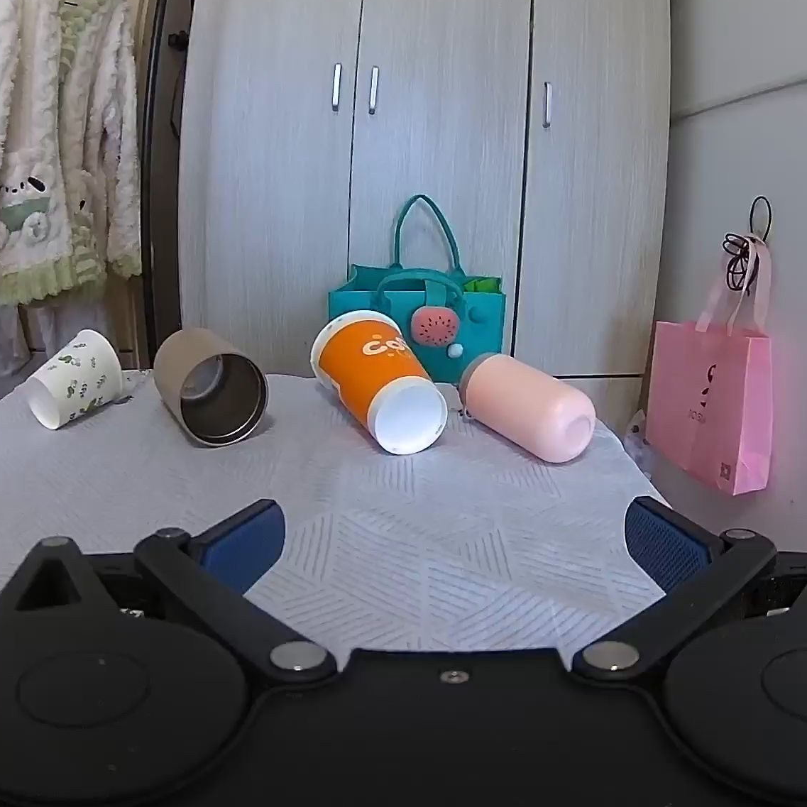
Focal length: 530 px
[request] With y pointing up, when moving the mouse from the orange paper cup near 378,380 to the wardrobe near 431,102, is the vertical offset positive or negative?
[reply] Positive
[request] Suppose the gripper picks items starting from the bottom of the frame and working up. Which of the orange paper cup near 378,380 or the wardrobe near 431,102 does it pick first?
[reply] The orange paper cup
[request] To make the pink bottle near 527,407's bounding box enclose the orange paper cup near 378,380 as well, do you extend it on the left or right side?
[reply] Left
